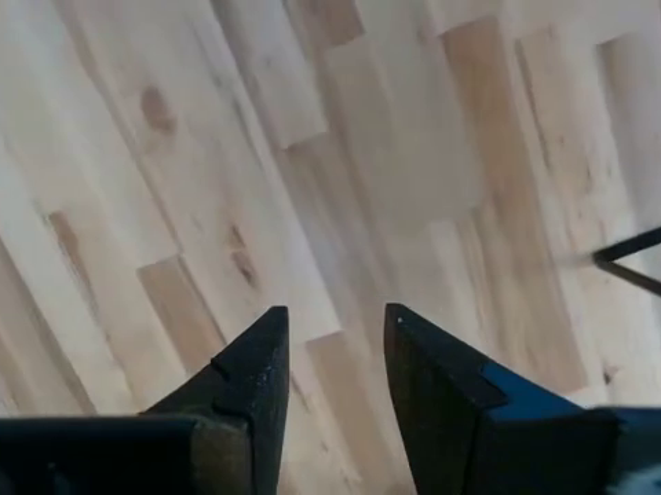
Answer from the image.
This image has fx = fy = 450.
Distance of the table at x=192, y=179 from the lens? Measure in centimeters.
Roughly 32.0cm.
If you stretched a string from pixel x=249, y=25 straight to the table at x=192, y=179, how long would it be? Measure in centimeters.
My estimate is 11.2cm.
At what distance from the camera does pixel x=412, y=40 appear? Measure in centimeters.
Depth: 30.1cm.
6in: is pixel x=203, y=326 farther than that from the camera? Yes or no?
yes
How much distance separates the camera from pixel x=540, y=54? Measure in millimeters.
Approximately 306mm.
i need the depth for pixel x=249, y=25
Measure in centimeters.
I'd estimate 29.6cm.
